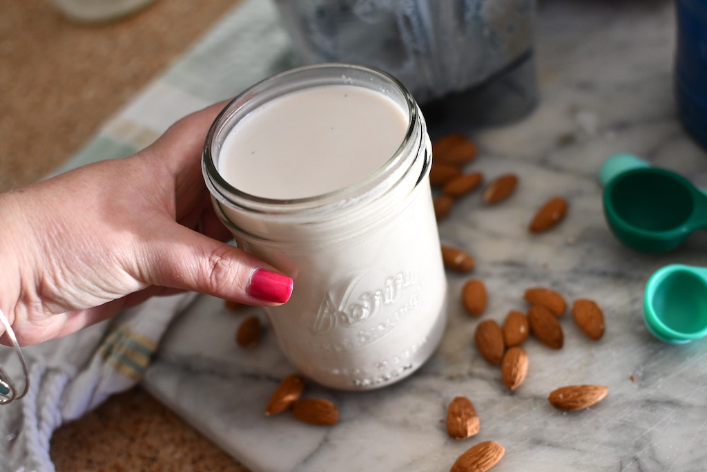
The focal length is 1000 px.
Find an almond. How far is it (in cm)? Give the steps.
Location: (577, 396)
Endpoints: (548, 400), (608, 391)
Apparent size = sqrt((608 - 548)^2 + (400 - 391)^2) = 61 px
Real size: about 2.4 cm
Depth = focal length * real size / apparent size = 1000 * 2.4 / 61 = 39.3 cm
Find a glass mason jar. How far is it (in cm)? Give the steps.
Location: (346, 247)
Endpoints: (293, 69), (386, 383)
Apparent size = sqrt((386 - 293)^2 + (383 - 69)^2) = 327 px
Real size: about 12.0 cm
Depth = focal length * real size / apparent size = 1000 * 12.0 / 327 = 36.7 cm
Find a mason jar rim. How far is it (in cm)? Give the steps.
Location: (313, 200)
Endpoints: (204, 175), (416, 109)
Apparent size = sqrt((416 - 204)^2 + (175 - 109)^2) = 222 px
Real size: about 7.7 cm
Depth = focal length * real size / apparent size = 1000 * 7.7 / 222 = 34.7 cm
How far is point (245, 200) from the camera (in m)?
0.339
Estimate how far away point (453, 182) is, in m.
0.486
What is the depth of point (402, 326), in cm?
39.0
